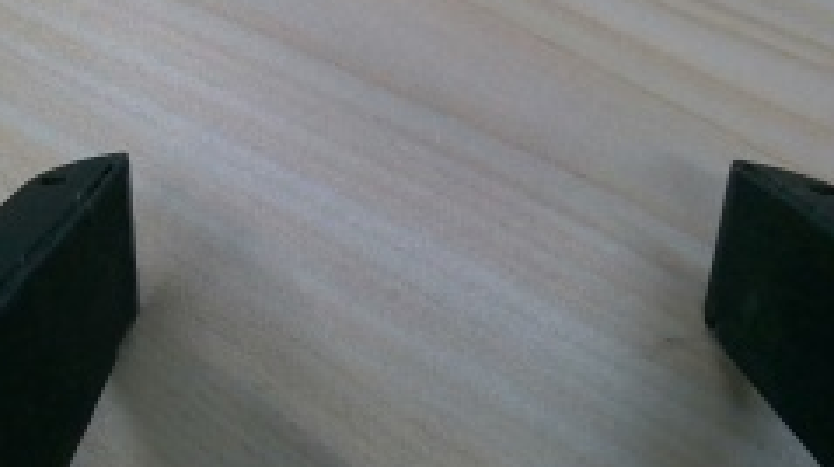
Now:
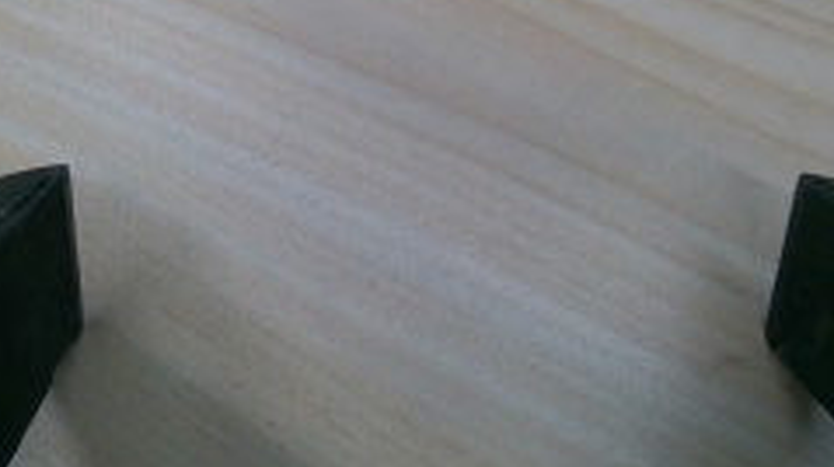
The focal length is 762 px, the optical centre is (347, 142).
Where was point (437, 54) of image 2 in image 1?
[461, 73]
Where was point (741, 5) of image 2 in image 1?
[758, 34]
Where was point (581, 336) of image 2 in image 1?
[596, 351]
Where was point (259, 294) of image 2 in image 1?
[284, 300]
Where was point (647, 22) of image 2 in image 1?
[666, 48]
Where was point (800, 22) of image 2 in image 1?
[817, 52]
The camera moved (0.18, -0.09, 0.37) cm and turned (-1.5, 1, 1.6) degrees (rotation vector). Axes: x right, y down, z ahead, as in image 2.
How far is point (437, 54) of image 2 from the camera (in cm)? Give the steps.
Same point in image 1: (461, 73)
Lens distortion: small
With the camera's turn undone = (461, 73) rotated by (1.5, -1, -1.6) degrees = (445, 50)
Disparity in x = 445 - 437 = 8 px, too small to triangulate
Estimated depth: about 11.8 cm
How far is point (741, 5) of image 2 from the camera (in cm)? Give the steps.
Same point in image 1: (758, 34)
Lens distortion: small
With the camera's turn undone = (758, 34) rotated by (1.5, -1, -1.6) degrees = (739, 3)
Disparity in x = 739 - 741 = -2 px, too small to triangulate
Estimated depth: about 12.3 cm
